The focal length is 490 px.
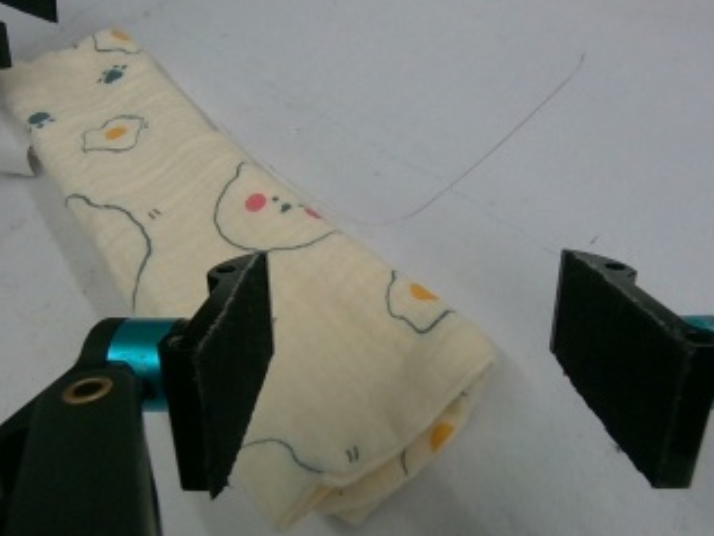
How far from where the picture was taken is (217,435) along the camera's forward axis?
71mm

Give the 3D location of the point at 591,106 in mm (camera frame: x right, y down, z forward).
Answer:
(95, -65, 196)

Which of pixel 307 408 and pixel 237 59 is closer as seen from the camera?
pixel 307 408

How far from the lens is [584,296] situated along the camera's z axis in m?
0.09

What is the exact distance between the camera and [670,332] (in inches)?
2.68

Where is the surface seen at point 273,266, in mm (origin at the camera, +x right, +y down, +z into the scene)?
(-27, 0, 160)

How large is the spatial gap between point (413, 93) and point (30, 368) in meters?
0.20

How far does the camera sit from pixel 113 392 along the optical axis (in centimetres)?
6.1

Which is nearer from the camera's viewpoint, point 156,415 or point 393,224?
point 156,415

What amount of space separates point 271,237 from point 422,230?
5.5 cm

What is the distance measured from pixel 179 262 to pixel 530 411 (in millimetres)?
121

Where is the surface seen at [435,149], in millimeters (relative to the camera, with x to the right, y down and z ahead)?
(33, -49, 202)

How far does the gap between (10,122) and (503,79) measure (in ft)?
0.81

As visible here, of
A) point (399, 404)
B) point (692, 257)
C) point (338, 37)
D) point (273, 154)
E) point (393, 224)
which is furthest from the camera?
point (338, 37)

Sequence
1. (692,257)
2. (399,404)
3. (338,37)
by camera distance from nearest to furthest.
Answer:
(399,404) → (692,257) → (338,37)

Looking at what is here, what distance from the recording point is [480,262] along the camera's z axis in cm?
16.8

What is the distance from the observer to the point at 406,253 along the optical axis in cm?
17.7

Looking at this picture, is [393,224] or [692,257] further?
[393,224]

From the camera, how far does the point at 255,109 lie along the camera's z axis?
9.71 inches

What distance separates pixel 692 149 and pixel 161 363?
7.52 inches

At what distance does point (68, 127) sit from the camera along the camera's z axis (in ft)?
0.75

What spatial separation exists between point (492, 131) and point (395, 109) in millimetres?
47

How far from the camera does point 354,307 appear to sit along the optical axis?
14.6 centimetres
